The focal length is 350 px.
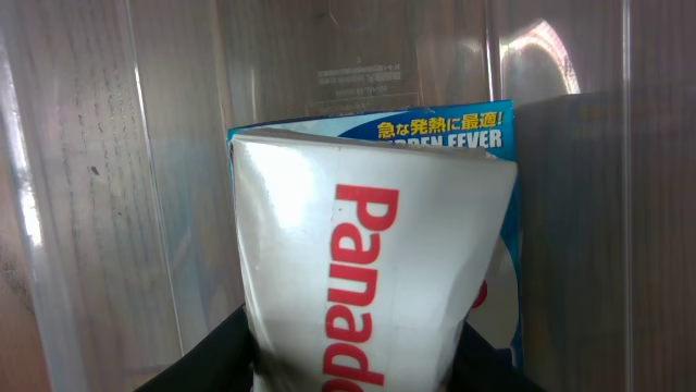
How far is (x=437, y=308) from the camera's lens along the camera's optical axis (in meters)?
0.063

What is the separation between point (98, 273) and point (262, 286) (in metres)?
0.131

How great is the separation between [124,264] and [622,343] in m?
0.243

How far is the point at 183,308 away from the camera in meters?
0.160

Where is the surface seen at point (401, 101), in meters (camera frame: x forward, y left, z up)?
(0.156, -0.025, 0.041)

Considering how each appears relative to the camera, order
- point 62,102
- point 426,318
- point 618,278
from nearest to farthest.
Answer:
1. point 426,318
2. point 62,102
3. point 618,278

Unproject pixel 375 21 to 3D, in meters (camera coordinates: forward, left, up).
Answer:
(0.151, -0.013, 0.075)

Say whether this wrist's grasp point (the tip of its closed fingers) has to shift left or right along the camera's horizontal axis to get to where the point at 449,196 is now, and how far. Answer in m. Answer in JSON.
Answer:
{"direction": "right", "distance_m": 0.018}

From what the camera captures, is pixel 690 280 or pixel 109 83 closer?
pixel 109 83

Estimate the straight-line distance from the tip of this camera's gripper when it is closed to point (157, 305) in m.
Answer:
0.108

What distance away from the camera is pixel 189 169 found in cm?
15.4

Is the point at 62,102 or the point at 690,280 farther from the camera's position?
the point at 690,280

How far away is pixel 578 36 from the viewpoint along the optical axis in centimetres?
15.7

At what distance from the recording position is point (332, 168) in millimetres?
61

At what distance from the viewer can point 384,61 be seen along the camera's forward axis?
0.503 ft

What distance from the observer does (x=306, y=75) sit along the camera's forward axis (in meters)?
0.152

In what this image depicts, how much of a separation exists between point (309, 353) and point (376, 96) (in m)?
0.116

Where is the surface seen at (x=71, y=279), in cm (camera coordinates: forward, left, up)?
(15.6, 12.2, -3.8)

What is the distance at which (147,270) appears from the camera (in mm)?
158

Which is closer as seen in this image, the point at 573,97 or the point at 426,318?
the point at 426,318

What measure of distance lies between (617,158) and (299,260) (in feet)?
0.563

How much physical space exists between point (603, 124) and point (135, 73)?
0.210 meters

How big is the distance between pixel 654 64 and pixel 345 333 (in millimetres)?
191

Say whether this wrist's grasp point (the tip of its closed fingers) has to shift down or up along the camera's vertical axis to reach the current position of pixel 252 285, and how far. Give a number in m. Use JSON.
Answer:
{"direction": "up", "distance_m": 0.017}

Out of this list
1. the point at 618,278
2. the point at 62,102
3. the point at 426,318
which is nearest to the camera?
the point at 426,318

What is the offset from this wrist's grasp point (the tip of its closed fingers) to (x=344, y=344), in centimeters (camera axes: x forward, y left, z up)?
(-2.9, 0.0, 0.7)

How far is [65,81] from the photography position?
147 millimetres
